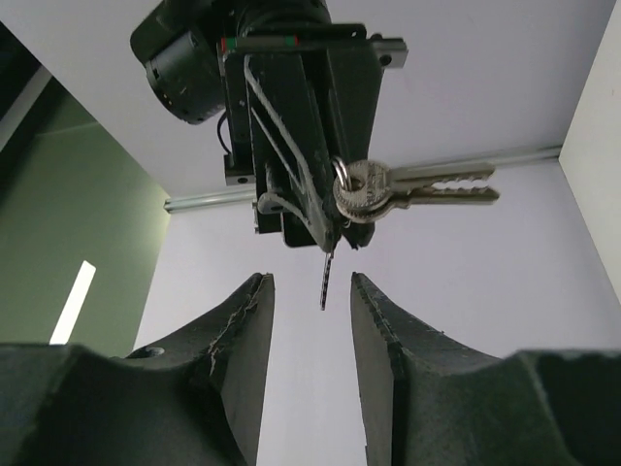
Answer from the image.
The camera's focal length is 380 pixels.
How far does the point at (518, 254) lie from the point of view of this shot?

70.8 centimeters

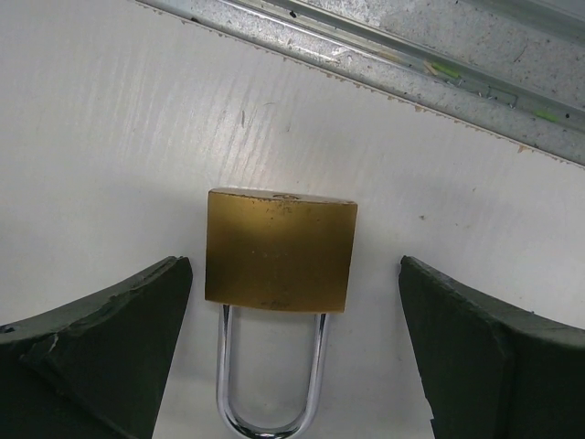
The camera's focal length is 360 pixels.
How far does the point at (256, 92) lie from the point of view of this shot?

14.0 centimeters

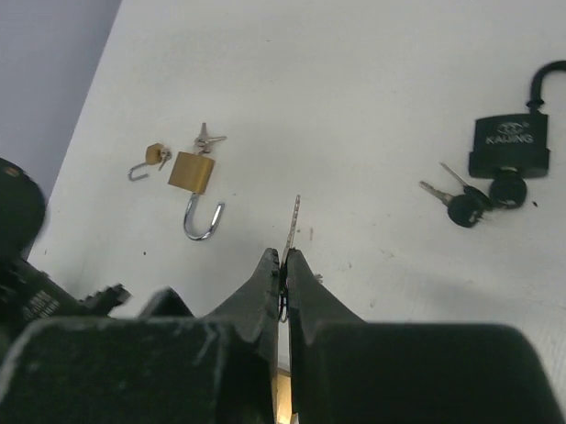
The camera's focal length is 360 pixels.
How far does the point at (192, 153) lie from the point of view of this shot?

52.4 centimeters

